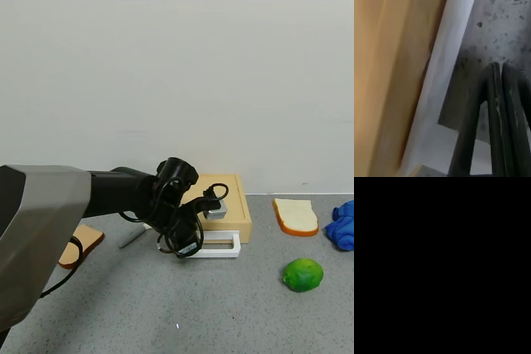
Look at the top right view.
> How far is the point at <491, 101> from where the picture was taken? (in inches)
4 in
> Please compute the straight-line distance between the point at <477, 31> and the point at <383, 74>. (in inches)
3 in
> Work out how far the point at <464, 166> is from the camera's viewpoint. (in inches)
3 in
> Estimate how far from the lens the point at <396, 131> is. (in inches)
4 in
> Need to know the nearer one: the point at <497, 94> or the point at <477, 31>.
the point at <497, 94>
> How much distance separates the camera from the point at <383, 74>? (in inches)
4 in
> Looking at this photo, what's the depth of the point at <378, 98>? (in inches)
4 in
